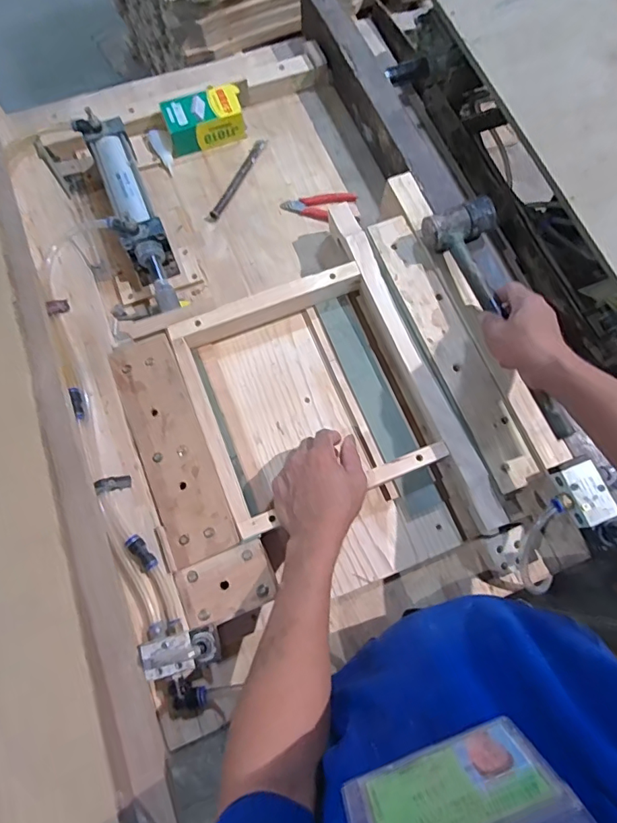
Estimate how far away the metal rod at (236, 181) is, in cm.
77.6
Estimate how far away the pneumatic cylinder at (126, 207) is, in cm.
69.7
